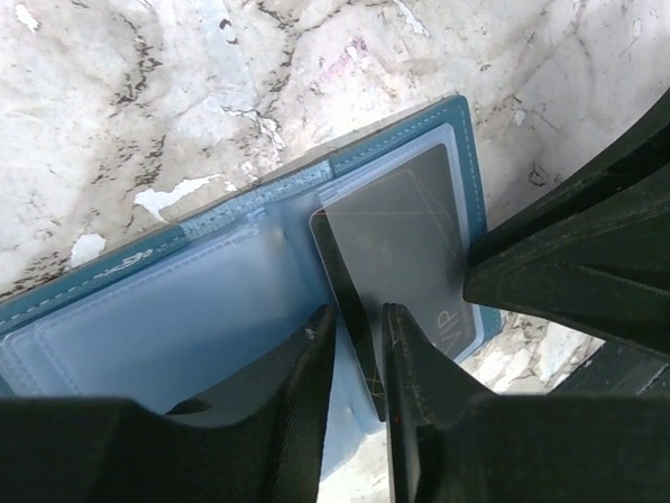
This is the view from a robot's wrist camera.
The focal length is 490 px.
- the spot at pixel (154, 30) distance from lens: 11.3 centimeters
- the dark grey credit card @ (407, 241) distance from lens: 16.4 centimeters
- the spot at pixel (263, 351) distance from lens: 14.5 centimeters
- the spot at pixel (388, 280) distance from lens: 16.4 centimeters
- the spot at pixel (20, 181) distance from lens: 10.9 centimeters
- the spot at pixel (406, 319) distance from lens: 12.7 centimeters
- camera-to-spot at pixel (612, 268) distance: 14.2 centimeters
- the dark grey credit card @ (407, 241) to the spot at pixel (20, 181) straight line: 10.7 centimeters
